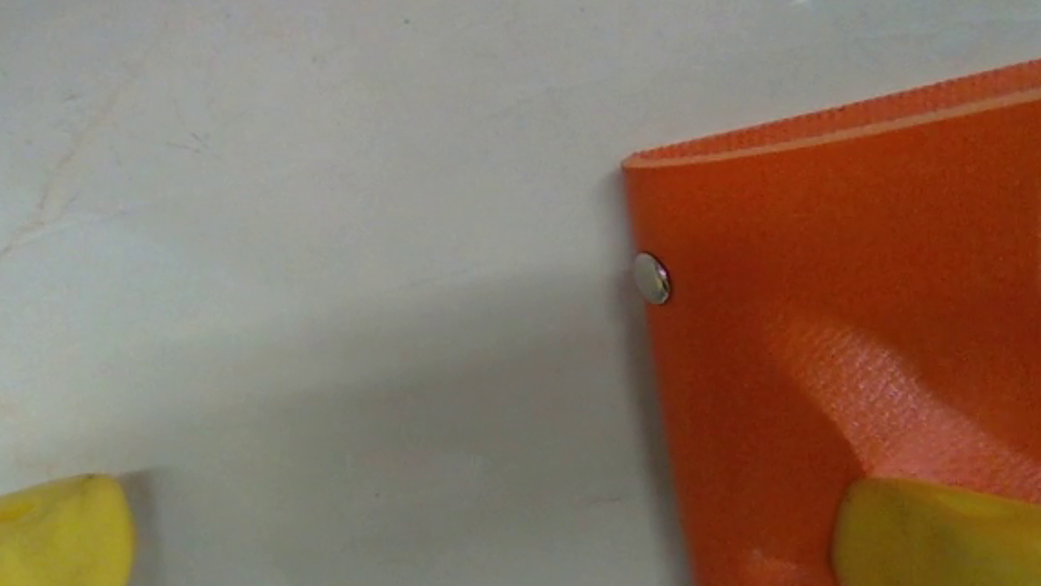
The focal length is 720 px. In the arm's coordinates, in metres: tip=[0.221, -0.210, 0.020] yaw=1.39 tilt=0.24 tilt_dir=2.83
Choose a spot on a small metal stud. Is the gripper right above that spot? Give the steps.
Small metal stud: pixel (652, 281)
Spot straight below the gripper: (484, 485)
Gap right in the picture ≈ 0.021 m
Gap up in the picture ≈ 0.030 m
Picture right, in the arm's axes = (cos(yaw), sin(yaw)) = (cos(1.39), sin(1.39)) = (0.180, 0.984)
Picture up, in the arm's axes = (-sin(yaw), cos(yaw)) = (-0.984, 0.180)
Move = gap right × picture right + gap up × picture up = 0.021 × (0.180, 0.984) + 0.030 × (-0.984, 0.180) = (-0.026, 0.026) m
New position = tip + move = (0.221, -0.210) + (-0.026, 0.026) = (0.195, -0.184) m
Distance to move = √((-0.026)² + 0.026²) = 0.037 m
Lined up (within 0.02 m)? 0.037 ≥ 0.02, so no
